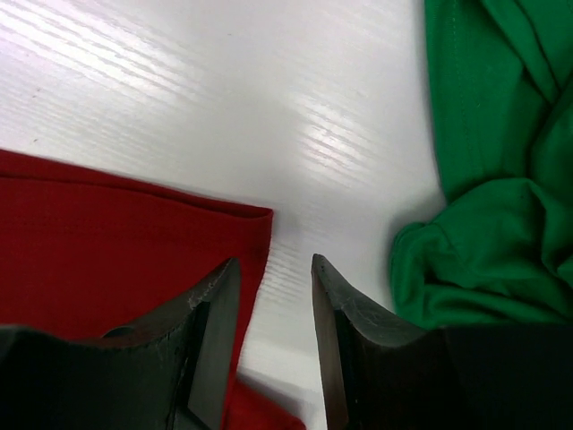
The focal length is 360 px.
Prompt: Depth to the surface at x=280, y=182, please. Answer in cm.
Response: It's 16.5 cm away.

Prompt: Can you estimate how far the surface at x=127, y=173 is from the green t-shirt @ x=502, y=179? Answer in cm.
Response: Around 16.8 cm, point to point.

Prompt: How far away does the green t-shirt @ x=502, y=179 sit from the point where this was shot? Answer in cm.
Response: Its depth is about 15.6 cm.

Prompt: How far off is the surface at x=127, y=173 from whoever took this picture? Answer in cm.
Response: 15.8 cm from the camera.

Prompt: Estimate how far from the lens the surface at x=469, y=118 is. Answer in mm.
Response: Its depth is about 154 mm.

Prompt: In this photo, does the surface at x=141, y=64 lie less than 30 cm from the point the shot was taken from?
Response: Yep.

